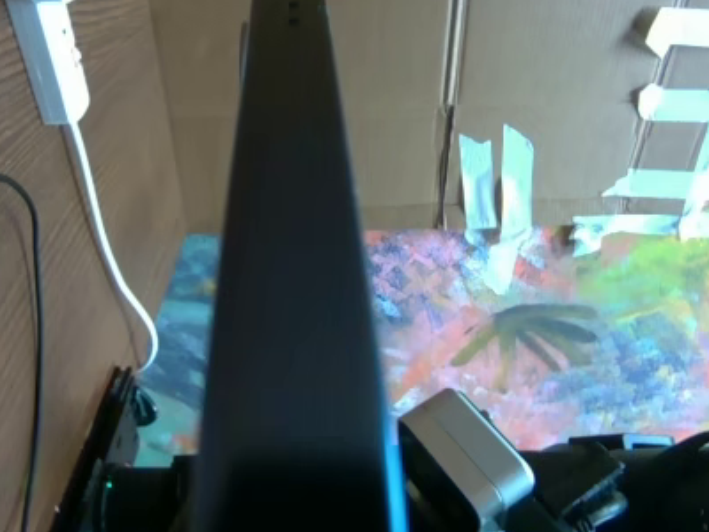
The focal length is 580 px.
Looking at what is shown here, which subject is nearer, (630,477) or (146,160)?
(630,477)

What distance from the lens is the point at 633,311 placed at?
3.939 feet

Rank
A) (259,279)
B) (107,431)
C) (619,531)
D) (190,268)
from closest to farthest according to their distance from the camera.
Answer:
(259,279) < (619,531) < (107,431) < (190,268)

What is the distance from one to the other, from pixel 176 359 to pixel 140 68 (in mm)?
572

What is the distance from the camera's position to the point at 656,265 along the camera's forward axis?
1.14m

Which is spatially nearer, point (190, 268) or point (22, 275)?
point (22, 275)

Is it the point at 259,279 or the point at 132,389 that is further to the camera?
the point at 132,389

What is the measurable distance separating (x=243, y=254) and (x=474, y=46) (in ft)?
2.91

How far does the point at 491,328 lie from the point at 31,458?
934mm

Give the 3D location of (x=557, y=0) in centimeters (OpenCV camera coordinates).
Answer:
(28.6, -37.9, 84.7)

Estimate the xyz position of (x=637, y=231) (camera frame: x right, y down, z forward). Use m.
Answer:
(0.501, -0.063, 1.089)

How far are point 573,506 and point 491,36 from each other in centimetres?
80.2

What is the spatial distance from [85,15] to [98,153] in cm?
14.0

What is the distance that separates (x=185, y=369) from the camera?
3.691 feet

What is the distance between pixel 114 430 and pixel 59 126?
30.1 cm

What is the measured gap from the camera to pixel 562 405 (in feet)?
4.43

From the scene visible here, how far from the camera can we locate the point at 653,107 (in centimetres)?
95.3

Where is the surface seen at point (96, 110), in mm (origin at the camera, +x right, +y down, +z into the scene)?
(-273, -164, 578)

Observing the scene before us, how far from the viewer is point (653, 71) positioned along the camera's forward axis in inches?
36.23

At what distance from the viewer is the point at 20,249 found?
422 mm

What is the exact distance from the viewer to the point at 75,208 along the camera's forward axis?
52.3 centimetres

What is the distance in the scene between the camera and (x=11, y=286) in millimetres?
407

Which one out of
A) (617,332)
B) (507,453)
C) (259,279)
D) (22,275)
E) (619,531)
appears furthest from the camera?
(617,332)
